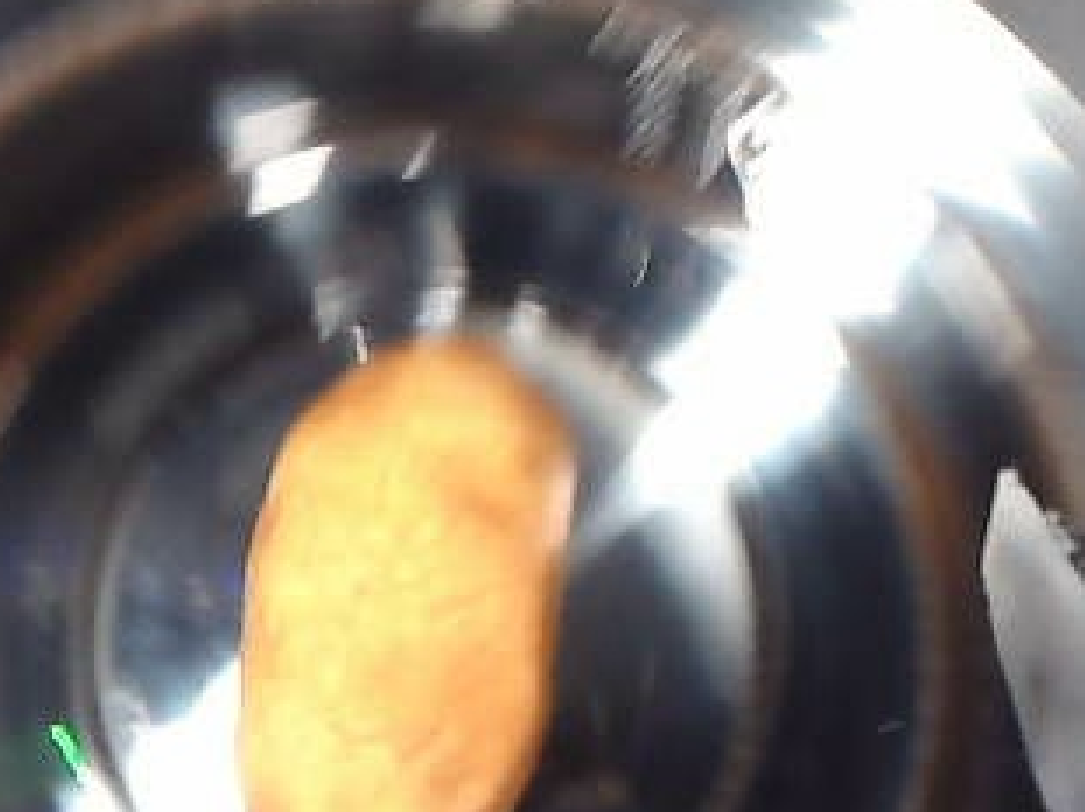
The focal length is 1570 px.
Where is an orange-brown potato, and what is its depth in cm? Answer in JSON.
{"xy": [400, 610], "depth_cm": 24.2}
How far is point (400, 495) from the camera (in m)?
0.250
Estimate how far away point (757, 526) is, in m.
0.310
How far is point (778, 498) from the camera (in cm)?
30.4
